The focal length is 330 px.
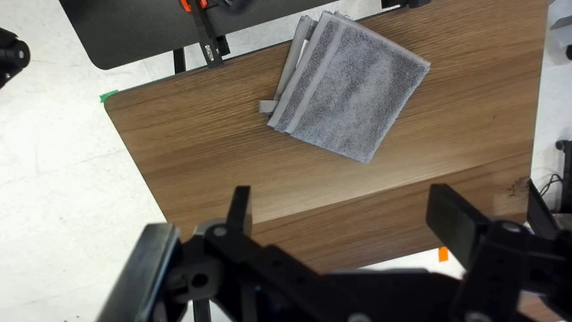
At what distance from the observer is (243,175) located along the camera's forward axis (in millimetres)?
539

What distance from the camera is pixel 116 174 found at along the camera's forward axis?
1.314m

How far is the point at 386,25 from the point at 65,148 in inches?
50.50

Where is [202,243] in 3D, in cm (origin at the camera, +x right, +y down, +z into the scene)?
(-2.9, 2.8, 11.3)

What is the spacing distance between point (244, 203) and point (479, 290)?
88 millimetres

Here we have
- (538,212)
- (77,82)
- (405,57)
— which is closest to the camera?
(405,57)

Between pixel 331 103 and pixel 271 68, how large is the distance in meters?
0.099

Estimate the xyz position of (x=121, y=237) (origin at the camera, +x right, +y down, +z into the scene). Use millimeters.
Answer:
(-734, 331, 1451)

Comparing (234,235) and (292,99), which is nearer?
(234,235)

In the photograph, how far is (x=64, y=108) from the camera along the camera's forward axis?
3.902 feet

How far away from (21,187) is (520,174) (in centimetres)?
165.1

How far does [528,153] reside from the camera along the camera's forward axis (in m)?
0.547

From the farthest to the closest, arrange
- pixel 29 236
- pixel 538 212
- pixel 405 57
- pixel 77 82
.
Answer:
pixel 29 236 > pixel 77 82 > pixel 538 212 > pixel 405 57

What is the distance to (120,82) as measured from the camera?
115.9 cm

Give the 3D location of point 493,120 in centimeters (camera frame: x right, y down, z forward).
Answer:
(32.4, -6.7, 51.8)

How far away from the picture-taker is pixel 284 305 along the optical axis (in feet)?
0.262

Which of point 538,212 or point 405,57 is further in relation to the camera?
point 538,212

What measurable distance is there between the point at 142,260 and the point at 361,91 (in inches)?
16.57

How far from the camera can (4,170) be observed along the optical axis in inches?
50.31

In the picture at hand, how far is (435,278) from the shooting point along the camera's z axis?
94 millimetres

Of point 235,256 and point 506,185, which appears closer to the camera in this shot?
point 235,256

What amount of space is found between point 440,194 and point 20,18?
1.373 meters

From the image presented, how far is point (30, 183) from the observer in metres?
1.311
